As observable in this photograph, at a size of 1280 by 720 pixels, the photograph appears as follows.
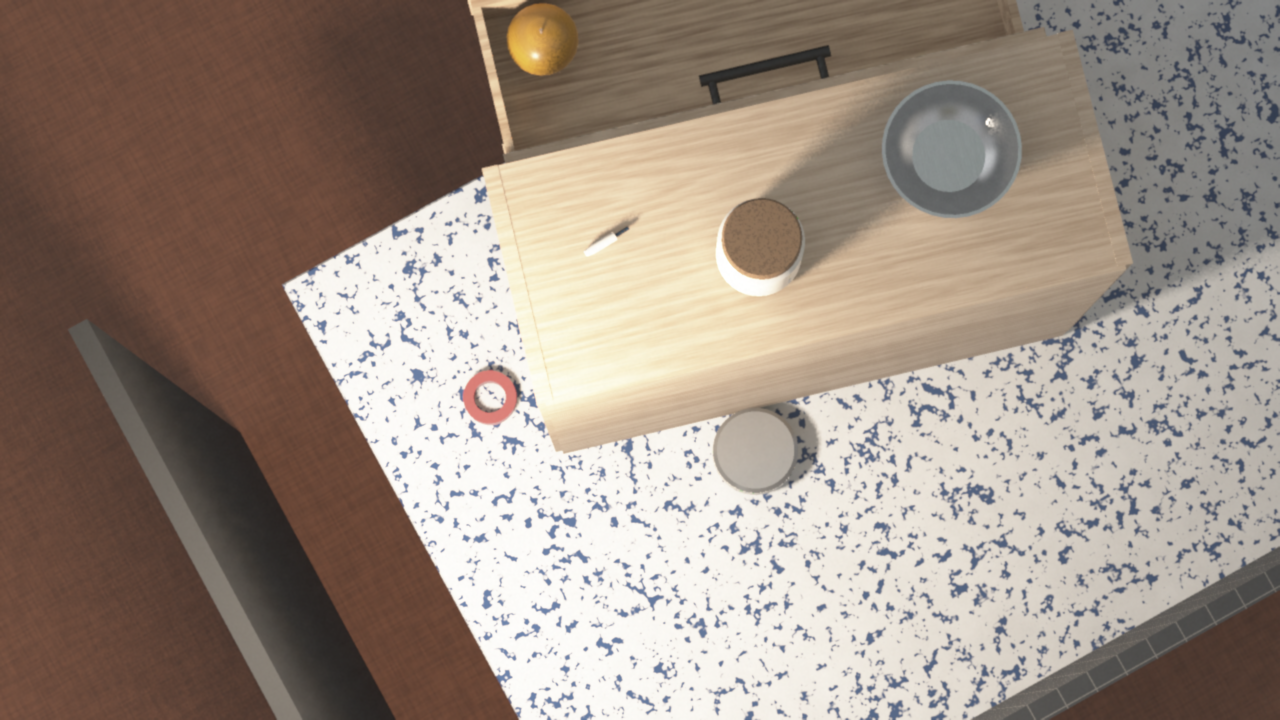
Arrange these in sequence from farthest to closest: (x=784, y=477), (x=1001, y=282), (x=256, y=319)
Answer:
(x=256, y=319) > (x=784, y=477) > (x=1001, y=282)

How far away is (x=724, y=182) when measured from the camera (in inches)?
112.27

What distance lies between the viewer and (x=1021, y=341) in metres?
3.258

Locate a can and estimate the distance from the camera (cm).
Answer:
(755, 451), 325.3 cm

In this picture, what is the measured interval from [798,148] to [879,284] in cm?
13.8

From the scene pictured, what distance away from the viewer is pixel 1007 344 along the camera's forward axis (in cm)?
325.4

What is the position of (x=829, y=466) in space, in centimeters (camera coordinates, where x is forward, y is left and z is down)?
(328.6, -19.0, 10.7)

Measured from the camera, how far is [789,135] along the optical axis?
2856 mm

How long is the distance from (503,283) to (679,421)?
9.27 inches

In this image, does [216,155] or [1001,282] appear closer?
[1001,282]

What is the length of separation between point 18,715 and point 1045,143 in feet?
5.859

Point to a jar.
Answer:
[760,246]

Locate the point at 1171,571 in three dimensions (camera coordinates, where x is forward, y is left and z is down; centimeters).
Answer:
(327.1, -53.1, 21.1)

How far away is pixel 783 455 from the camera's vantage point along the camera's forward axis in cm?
325.3

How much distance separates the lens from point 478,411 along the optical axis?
3.277 metres

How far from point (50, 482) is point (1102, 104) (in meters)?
1.505

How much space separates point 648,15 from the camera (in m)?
3.050

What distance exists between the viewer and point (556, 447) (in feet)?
10.638

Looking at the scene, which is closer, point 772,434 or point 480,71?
point 772,434
